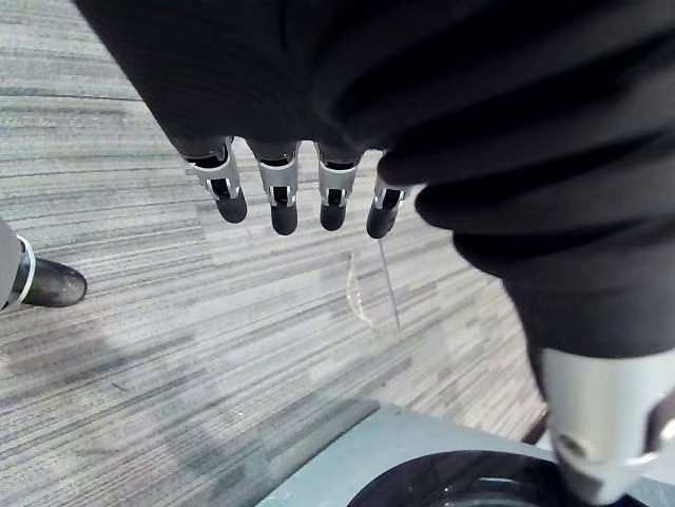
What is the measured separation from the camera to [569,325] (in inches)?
2.69

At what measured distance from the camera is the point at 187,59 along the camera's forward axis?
0.212 feet

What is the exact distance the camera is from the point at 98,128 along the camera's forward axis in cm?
48.4

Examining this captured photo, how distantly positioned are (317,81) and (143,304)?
0.565 m

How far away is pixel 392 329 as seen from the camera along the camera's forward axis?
0.843 metres

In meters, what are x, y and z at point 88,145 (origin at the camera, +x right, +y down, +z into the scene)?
(-0.390, -0.179, 0.477)

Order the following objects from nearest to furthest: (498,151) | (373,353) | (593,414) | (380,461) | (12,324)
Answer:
(498,151), (593,414), (12,324), (380,461), (373,353)

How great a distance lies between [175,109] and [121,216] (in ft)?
1.716

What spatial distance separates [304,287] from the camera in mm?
689

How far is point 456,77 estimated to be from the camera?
0.049 meters

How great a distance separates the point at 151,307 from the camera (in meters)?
0.521

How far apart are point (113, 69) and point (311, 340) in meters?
0.589

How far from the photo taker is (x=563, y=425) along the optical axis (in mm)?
108

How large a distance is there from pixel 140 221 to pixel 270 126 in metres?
0.533

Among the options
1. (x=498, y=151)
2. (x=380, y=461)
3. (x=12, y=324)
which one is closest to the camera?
(x=498, y=151)

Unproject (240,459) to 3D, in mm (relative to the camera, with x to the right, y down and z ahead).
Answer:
(-199, 364, 597)

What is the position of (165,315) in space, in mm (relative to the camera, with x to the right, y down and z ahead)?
(-304, 85, 532)

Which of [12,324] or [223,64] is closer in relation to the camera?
[223,64]

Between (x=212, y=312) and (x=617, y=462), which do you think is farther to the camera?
(x=212, y=312)

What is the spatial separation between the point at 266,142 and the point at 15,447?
604 mm

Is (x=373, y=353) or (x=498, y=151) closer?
(x=498, y=151)

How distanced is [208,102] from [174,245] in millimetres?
533

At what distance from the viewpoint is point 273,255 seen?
2.128 ft
